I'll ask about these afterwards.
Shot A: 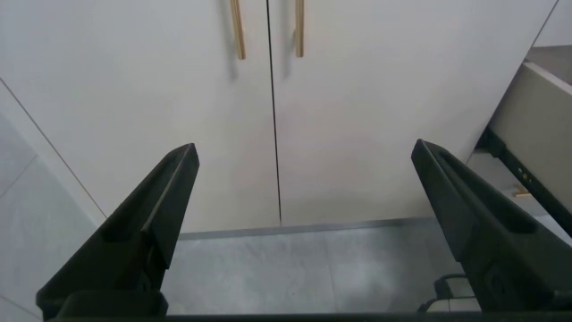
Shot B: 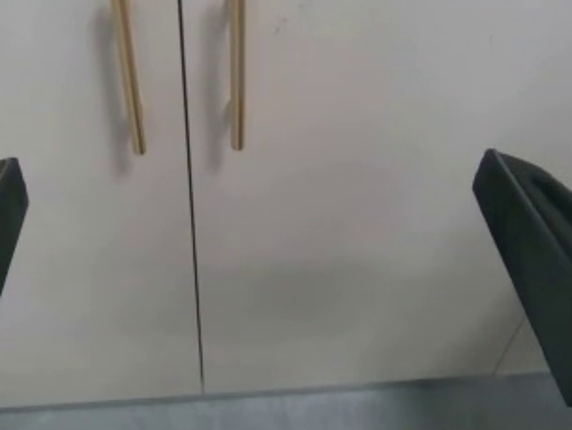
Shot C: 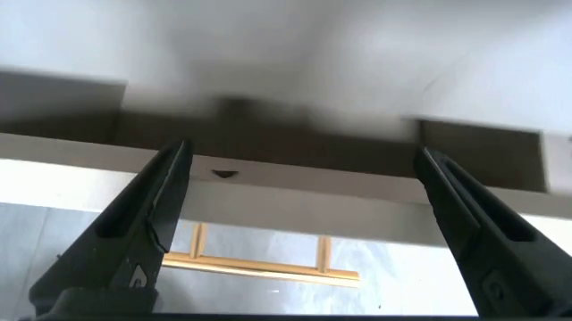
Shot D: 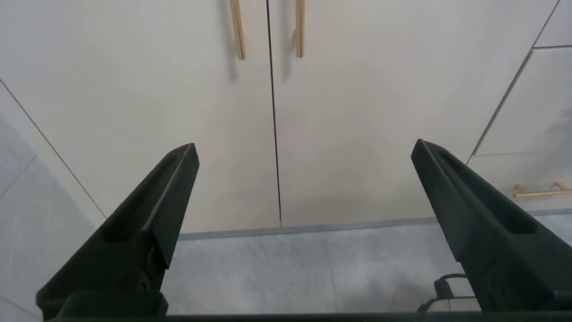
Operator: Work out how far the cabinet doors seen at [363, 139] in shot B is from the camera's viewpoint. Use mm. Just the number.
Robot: 534
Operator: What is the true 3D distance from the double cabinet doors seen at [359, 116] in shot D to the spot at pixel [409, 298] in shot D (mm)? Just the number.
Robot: 461
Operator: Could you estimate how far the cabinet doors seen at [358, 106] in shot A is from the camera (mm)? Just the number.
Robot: 481
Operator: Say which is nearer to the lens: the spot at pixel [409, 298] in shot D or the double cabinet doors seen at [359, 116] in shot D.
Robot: double cabinet doors seen at [359, 116] in shot D
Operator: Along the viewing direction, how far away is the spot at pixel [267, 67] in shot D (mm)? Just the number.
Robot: 420
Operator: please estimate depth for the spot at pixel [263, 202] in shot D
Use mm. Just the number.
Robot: 621
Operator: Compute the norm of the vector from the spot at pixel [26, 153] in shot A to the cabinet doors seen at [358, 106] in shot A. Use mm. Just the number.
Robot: 559
